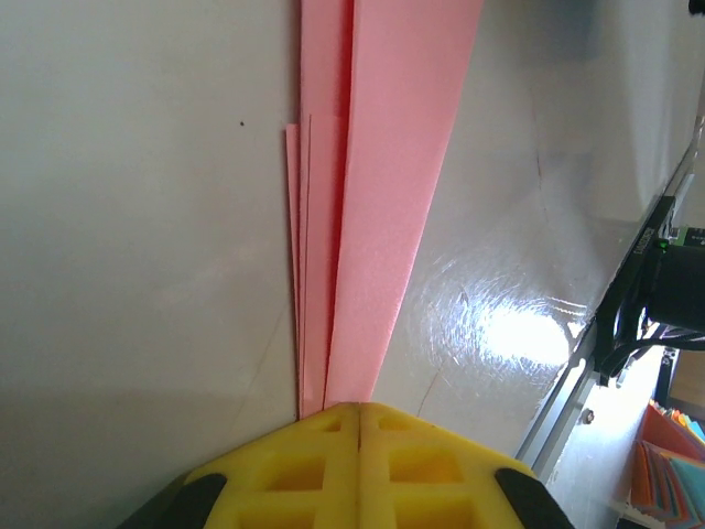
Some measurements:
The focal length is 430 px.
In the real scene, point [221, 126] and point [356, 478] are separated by 2.1 inches, point to point.
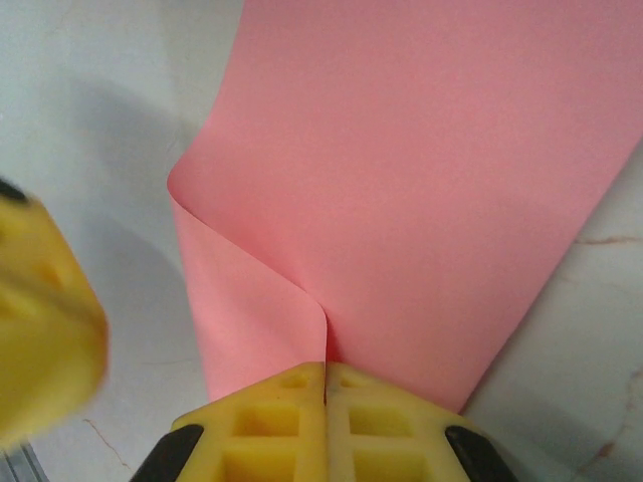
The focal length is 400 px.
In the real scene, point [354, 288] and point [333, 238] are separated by 0.5 inches, point to point.
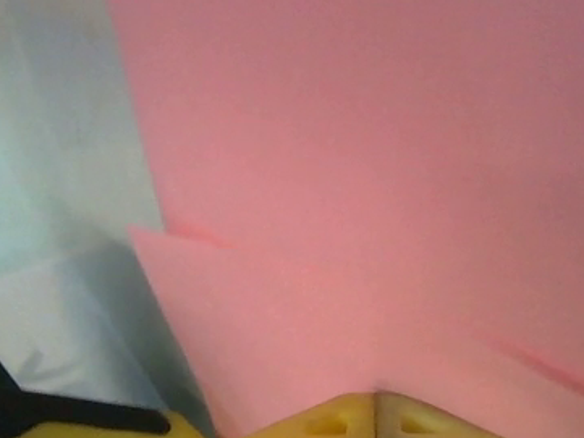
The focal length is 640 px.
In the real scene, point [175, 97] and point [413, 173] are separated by 2.2 inches, point to point.
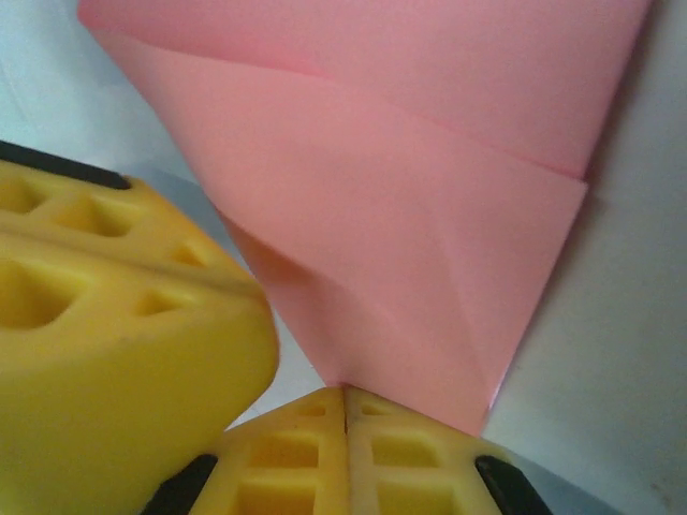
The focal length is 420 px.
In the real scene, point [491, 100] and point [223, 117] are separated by 2.0 inches, point to point.
